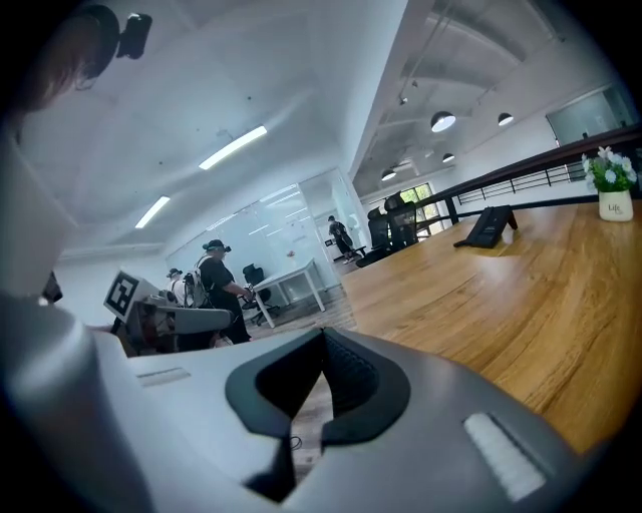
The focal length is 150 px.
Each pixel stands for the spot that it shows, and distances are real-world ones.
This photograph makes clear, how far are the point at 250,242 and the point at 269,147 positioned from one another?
2.109m

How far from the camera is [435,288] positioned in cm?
35.0

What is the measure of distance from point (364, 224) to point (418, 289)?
2937mm

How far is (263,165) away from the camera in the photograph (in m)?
2.929

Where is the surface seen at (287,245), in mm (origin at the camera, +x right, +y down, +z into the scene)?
(-783, -214, 3219)

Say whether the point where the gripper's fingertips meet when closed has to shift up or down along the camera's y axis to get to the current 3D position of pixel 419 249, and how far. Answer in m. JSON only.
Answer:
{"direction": "up", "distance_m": 0.083}

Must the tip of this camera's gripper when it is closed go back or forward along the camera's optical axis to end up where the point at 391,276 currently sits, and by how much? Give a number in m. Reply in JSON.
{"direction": "forward", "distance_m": 0.462}

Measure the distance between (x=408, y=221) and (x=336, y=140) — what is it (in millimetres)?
2744

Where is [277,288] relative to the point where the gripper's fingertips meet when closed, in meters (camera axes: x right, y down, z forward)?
(-0.998, 0.653, 3.069)

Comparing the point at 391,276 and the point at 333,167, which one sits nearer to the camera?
the point at 391,276

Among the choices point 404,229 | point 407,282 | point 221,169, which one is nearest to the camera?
point 407,282

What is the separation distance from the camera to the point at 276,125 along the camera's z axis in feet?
7.360

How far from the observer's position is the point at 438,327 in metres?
0.231

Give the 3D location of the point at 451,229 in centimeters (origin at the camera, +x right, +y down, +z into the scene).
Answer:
(77.1, -15.6, 74.0)

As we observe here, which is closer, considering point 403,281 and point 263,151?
point 403,281

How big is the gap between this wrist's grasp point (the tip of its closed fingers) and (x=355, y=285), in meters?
0.575

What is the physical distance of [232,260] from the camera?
3.215 metres

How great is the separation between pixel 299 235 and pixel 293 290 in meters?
1.181

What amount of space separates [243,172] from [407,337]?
3.839m

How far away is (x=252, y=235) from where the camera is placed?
3.215m

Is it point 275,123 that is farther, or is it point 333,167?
point 333,167

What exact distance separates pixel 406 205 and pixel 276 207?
2679 millimetres

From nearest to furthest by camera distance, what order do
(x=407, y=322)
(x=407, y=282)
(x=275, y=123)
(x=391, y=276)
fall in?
(x=407, y=322) → (x=407, y=282) → (x=391, y=276) → (x=275, y=123)

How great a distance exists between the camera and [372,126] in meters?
1.624

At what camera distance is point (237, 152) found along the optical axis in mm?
2458

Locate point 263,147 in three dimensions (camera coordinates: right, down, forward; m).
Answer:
(-1.235, -2.226, 2.595)

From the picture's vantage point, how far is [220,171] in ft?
8.776
